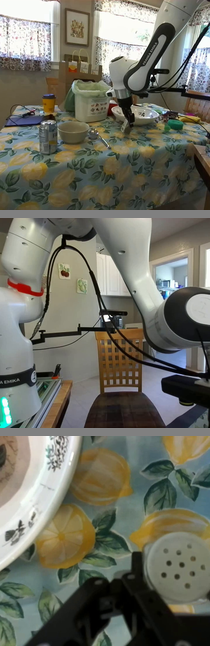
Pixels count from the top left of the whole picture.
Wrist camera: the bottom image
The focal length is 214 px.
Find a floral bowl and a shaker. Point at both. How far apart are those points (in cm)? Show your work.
Floral bowl: at (45, 504), depth ≈ 18.5 cm
Shaker: at (181, 570), depth ≈ 13.6 cm
Offset across the image ≈ 11.8 cm
Depth offset = 18.5 − 13.6 = 4.9 cm
Distance = √(offset across the image² + depth offset²) = √(11.8² + 4.9²) = 12.8 cm
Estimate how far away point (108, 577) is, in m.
0.239
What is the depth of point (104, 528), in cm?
24.0
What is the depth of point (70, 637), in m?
0.082
